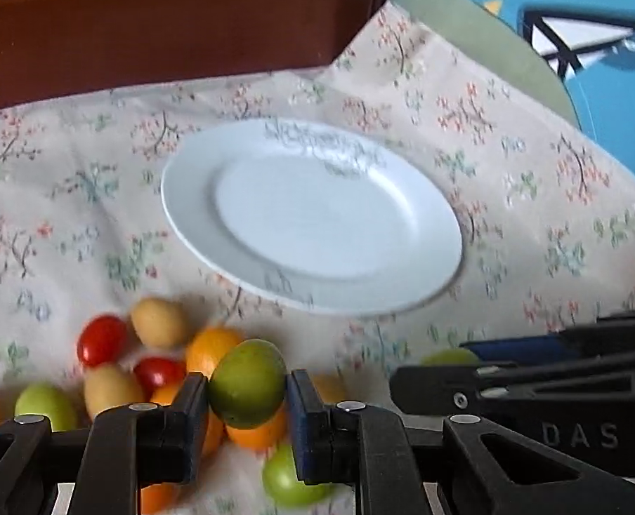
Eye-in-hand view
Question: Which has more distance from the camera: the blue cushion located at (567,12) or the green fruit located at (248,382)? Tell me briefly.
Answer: The blue cushion, I'd say.

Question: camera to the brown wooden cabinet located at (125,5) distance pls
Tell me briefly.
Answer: 14.0 in from the camera.

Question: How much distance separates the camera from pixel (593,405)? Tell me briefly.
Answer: Close to 4.0 in.

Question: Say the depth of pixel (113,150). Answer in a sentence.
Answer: It's roughly 14.2 in from the lens.

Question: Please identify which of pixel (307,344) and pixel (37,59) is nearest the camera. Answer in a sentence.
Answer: I'd say pixel (307,344).

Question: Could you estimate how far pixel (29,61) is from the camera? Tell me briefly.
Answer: Around 13.4 in.

